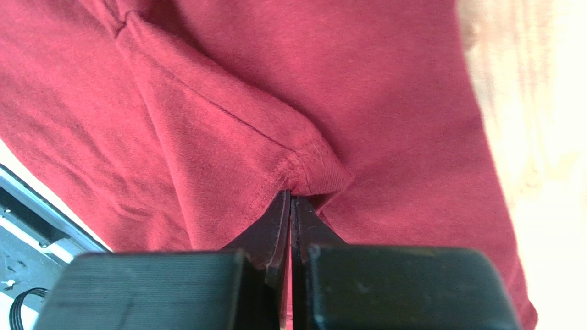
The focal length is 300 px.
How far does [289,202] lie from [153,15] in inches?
3.70

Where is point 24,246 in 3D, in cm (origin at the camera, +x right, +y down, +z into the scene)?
(-21.4, 6.7, 23.6)

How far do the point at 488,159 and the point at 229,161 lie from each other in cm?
12.0

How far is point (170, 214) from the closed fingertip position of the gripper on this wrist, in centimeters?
7.8

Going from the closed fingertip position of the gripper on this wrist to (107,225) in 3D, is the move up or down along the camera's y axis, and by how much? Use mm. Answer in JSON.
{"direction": "down", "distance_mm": 21}

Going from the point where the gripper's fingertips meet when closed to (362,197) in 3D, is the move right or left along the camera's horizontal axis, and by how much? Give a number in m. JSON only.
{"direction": "right", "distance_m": 0.037}

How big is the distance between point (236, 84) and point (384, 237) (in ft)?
0.359

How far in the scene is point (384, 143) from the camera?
134mm

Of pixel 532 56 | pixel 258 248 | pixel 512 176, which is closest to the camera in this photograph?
pixel 258 248

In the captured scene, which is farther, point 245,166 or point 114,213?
point 114,213

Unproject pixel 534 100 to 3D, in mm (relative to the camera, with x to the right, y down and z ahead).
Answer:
(102, -26, 121)

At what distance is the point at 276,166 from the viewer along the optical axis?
0.138 meters

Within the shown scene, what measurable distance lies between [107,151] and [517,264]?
0.767 ft

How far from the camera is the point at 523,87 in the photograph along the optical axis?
4.69 inches

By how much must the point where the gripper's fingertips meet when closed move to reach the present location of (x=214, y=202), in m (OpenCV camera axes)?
(-0.038, 0.003, 0.004)

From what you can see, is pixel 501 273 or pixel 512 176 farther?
pixel 501 273

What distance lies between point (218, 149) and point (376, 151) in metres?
0.074

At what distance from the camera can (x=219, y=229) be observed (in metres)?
0.162

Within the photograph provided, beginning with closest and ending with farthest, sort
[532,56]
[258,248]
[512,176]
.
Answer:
[258,248] → [532,56] → [512,176]

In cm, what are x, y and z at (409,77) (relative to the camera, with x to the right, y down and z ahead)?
(4.8, -3.5, 11.9)

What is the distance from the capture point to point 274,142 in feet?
0.437

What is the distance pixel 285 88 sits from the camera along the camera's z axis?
0.418 ft

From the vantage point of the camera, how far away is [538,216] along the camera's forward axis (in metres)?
0.155

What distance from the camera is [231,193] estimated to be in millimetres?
150

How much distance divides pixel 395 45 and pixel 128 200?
0.161 m

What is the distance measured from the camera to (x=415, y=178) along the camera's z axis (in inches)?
5.57

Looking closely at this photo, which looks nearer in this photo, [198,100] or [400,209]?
[198,100]
